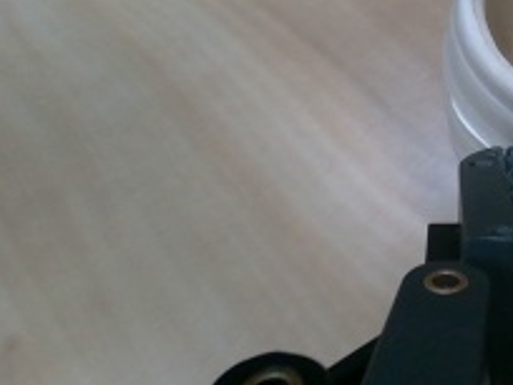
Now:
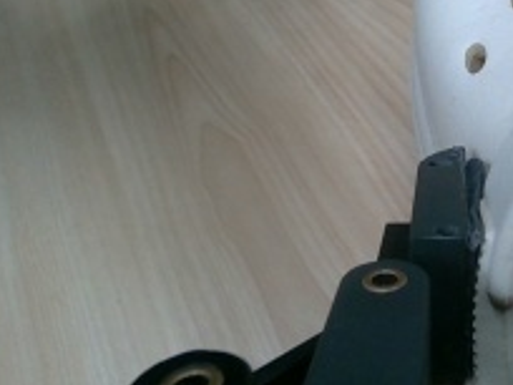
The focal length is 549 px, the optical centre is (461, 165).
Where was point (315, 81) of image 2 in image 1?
out of view
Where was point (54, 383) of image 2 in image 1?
out of view
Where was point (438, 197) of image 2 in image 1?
on the gripper
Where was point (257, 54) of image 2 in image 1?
[183, 341]
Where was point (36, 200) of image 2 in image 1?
out of view
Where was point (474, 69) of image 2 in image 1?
moved
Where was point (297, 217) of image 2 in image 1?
out of view
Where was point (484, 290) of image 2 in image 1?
moved
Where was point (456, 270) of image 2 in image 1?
on the gripper
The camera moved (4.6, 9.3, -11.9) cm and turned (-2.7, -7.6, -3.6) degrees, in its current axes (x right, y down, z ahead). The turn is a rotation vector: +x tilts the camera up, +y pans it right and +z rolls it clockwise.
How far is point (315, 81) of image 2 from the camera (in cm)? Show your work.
Match in image 1: out of view, so can't triangulate
Estimated depth ≈ 26.0 cm
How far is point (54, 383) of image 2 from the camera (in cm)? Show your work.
Match in image 1: out of view, so can't triangulate
Estimated depth ≈ 21.2 cm
